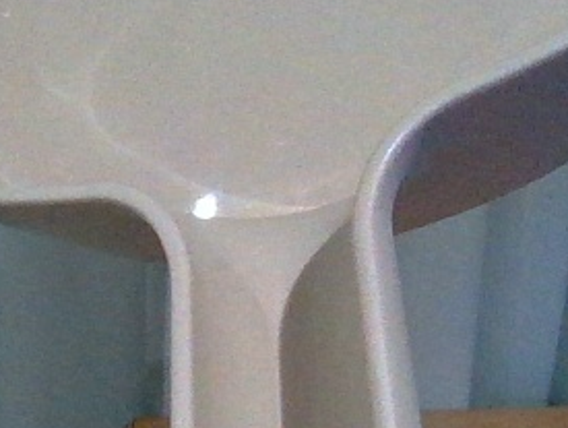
For this image, determine the depth of the point at (242, 7). (in millimeters) Digits only.
Answer: 208
i need the depth for pixel (513, 182)
(in millimeters) Digits only.
Answer: 123
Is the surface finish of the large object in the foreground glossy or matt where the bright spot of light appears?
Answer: Glossy
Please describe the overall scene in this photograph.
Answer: A pale beige, smooth object fills most of the view, with a broad surface at the top that narrows into a section extending downwards between curved rims. A bright reflection is visible on its surface. Behind it are pale blue areas, and a strip of orange-brown material is visible along the bottom.
Determine the distance from the point at (242, 7) to pixel (158, 125). (in millimeters) Digits only.
Answer: 36
So how far is pixel (184, 50) from pixel (513, 182) in millimeters? Digits only.
Answer: 109
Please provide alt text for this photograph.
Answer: A close view of a smooth, pale beige object with curved raised rims, set against a bluish background.
